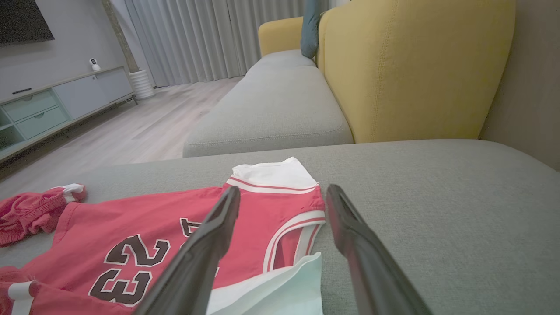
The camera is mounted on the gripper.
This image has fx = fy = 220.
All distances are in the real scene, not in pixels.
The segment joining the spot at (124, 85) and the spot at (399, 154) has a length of 3.31 meters.
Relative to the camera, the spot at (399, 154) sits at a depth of 0.41 meters.
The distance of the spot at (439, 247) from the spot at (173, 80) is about 4.44 meters.
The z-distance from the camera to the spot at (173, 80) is 3.76 meters.
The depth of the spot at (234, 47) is 3.44 meters.
